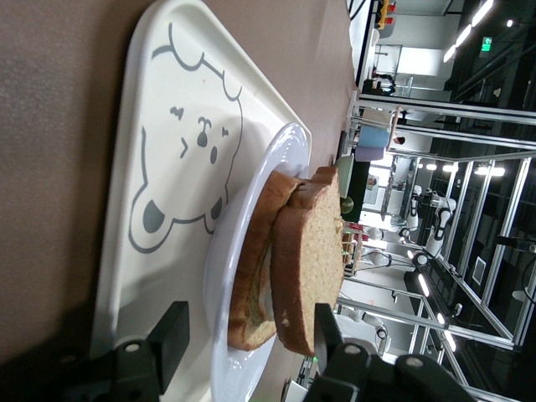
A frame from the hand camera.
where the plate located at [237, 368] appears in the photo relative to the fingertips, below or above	Below.
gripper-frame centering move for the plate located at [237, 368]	Left by 0.015 m, down by 0.067 m.
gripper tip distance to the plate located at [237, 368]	0.099 m.
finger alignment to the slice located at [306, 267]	Right by 0.032 m, up by 0.020 m.
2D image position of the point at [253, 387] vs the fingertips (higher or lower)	Lower.
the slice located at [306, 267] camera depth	0.200 m.
